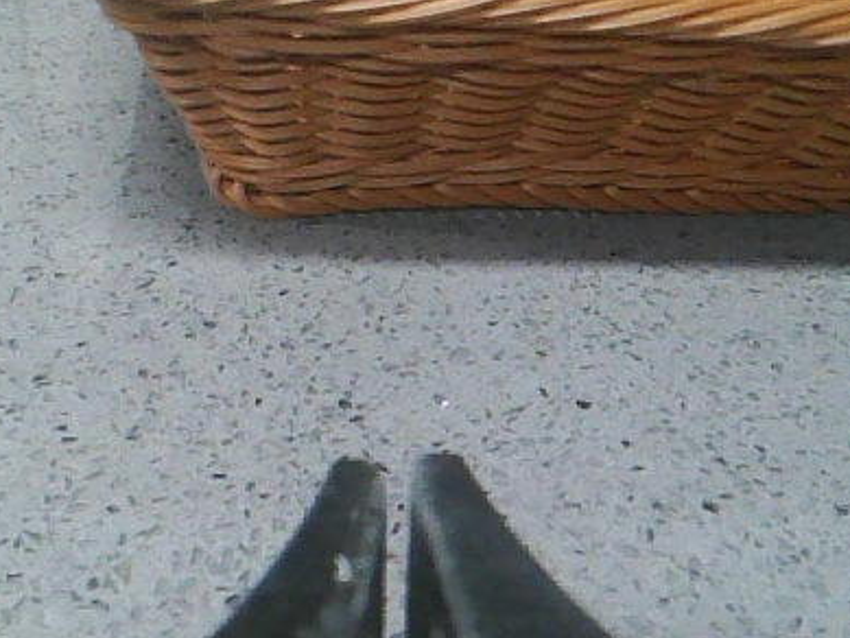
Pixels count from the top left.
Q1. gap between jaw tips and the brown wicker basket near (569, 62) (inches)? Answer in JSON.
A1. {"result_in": 4.5}

